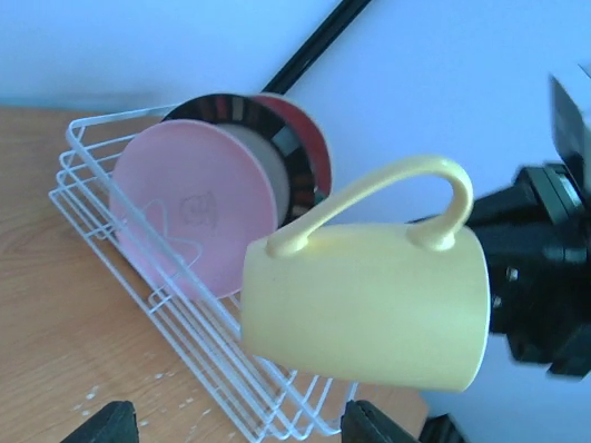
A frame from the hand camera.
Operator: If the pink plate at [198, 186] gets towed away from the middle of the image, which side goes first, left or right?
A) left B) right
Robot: A) left
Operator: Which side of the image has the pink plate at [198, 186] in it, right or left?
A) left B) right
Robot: A) left
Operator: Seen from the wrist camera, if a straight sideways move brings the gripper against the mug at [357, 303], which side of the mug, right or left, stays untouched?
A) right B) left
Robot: A) right
